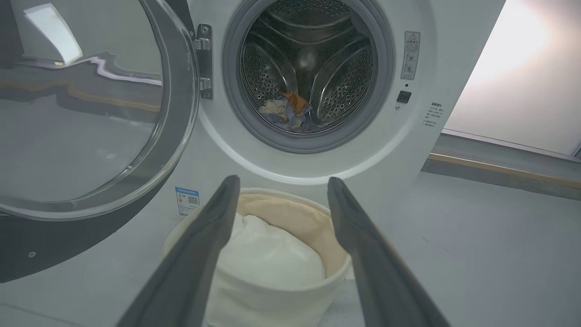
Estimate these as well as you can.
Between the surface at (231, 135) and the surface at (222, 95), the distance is ten centimetres.
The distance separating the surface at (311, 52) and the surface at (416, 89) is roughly forty-one centimetres.
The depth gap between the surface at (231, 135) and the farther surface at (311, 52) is nineteen centimetres.
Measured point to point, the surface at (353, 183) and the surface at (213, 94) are thirty-eight centimetres apart.
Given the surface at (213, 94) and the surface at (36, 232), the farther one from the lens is the surface at (213, 94).
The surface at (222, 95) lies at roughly forty-nine centimetres from the camera.
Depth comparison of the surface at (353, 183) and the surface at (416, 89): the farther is the surface at (353, 183).
